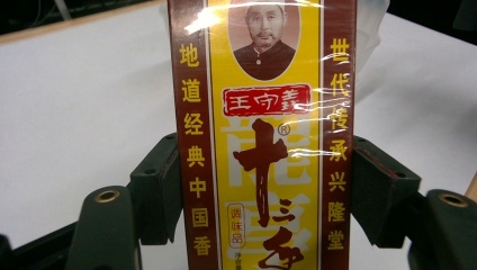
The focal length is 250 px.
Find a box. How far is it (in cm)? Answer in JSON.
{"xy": [263, 53], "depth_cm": 7.0}
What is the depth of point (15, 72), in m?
0.295
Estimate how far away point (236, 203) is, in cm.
7.8
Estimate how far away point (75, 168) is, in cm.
22.0
